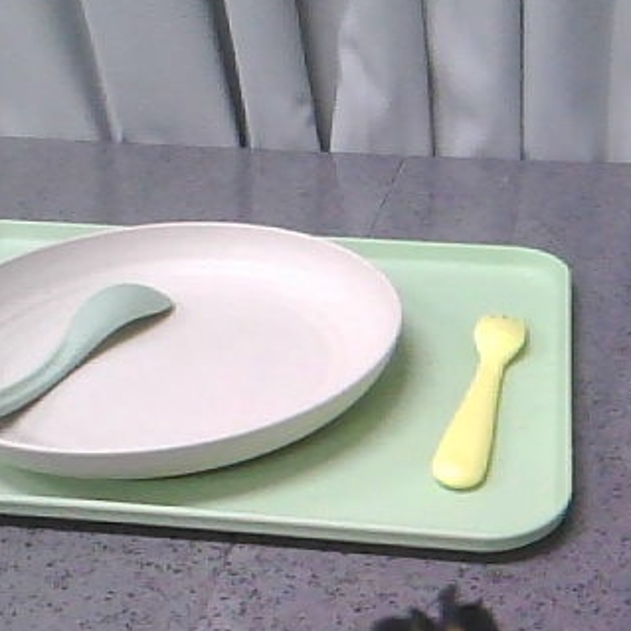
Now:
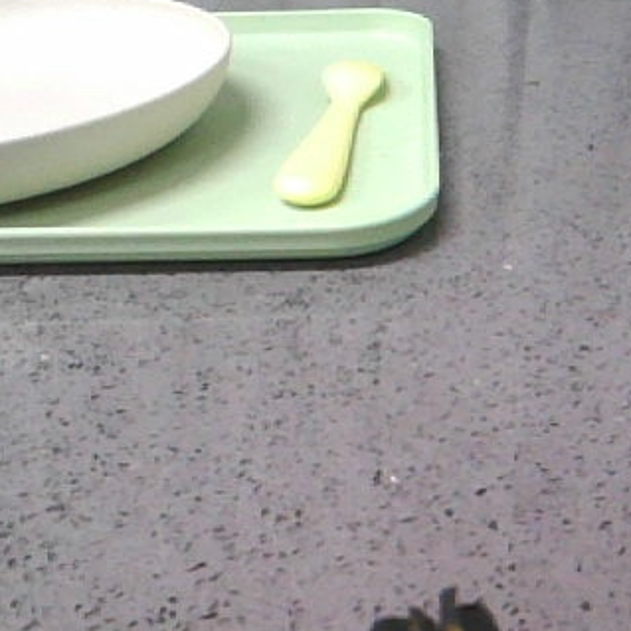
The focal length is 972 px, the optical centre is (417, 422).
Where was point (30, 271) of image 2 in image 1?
[232, 538]
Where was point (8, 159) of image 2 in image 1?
[225, 447]
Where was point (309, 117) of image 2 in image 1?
[458, 371]
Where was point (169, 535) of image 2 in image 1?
out of view
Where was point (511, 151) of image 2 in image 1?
out of view
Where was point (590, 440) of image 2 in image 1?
out of view
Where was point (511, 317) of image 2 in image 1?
out of view
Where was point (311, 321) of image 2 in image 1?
hidden
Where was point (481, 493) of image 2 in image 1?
out of view
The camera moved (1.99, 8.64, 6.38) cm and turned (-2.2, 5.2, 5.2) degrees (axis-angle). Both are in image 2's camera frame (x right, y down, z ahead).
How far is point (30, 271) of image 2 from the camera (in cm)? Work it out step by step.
In image 1: (232, 538)
Lens distortion: small
With the camera's turn undone = (232, 538) rotated by (2.2, -5.2, -5.2) degrees = (150, 523)
Shift in y = 523 - 271 = 252 px
Pixels from centre = 523 - 422 = 101 px
Depth = (focal length * move down - pixels from centre * move ahead) / shift = (972 * 8.64 - 101 * 6.38) / 252 = (8398.08 - 644.38) / 252 = 7753.7 / 252 = 30.8 cm
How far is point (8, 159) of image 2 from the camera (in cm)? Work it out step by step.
In image 1: (225, 447)
Lens distortion: small
With the camera's turn undone = (225, 447) rotated by (2.2, -5.2, -5.2) degrees = (133, 432)
Shift in y = 432 - 159 = 273 px
Pixels from centre = 432 - 422 = 10 px
Depth = (focal length * move down - pixels from centre * move ahead) / shift = (972 * 8.64 - 10 * 6.38) / 273 = (8398.08 - 63.8) / 273 = 8334.28 / 273 = 30.5 cm
